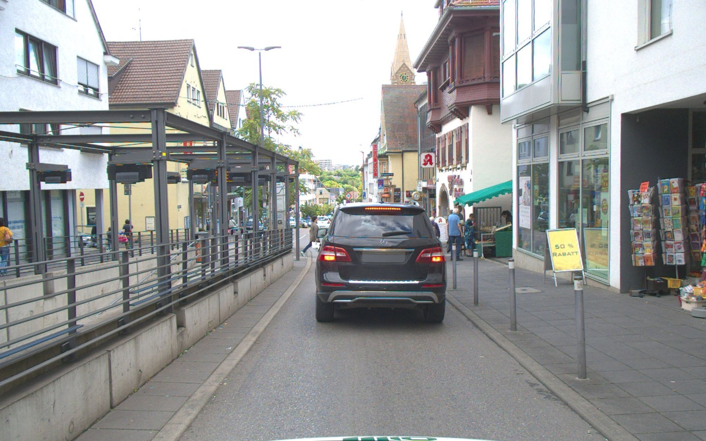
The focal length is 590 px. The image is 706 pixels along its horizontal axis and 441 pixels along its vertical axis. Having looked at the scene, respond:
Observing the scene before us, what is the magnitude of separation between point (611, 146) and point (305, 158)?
608 inches

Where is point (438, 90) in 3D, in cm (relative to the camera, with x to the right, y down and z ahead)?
(406, -617, 3042)

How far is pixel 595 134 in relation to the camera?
11659mm

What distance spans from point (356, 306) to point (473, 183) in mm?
15894

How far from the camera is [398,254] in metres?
8.09

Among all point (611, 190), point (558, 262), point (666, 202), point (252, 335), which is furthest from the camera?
point (558, 262)

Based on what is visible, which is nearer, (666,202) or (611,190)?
(666,202)

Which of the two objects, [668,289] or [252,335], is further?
[668,289]

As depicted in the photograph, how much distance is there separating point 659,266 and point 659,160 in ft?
6.00

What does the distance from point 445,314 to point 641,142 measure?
16.4 ft

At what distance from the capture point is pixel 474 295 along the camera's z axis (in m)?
11.6

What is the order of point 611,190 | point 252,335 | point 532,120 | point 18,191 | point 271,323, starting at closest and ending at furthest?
point 252,335
point 271,323
point 611,190
point 532,120
point 18,191

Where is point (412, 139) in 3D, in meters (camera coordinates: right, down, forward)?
(5.41, -7.39, 59.75)

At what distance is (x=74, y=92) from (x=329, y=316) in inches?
825

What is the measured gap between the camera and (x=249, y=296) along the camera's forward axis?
10.4m

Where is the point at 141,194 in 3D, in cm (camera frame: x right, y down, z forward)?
(-1461, -146, 3982)

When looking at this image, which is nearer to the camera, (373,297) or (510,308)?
(373,297)

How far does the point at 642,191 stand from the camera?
1027 centimetres

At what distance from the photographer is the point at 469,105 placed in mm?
23216

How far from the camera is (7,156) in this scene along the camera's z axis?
20.0 metres

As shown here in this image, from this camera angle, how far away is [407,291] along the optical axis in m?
7.97

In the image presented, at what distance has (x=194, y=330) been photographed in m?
6.86

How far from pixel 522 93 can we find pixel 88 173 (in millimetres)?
19654
